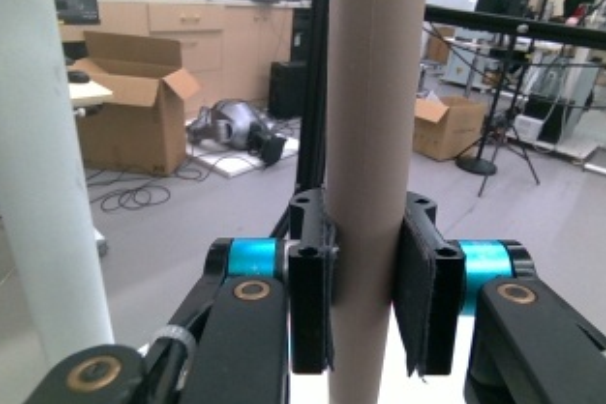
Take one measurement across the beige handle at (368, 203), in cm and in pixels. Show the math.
Actual size ≈ 1.7 cm
Opposite edges: (325, 200), (403, 206)
Size in pixels = √((403 - 325)² + (206 - 200)²) = 78 px
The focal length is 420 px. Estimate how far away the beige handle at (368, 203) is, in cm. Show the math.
Distance from the camera = focal length × actual size / size in pixels = 420 × 1.7 / 78 = 9.2 cm
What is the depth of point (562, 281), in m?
1.728
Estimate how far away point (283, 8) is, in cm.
330.7
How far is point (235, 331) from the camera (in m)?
0.062
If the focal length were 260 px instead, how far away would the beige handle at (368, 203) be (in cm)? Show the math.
Distance from the camera = focal length × actual size / size in pixels = 260 × 1.7 / 78 = 5.7 cm
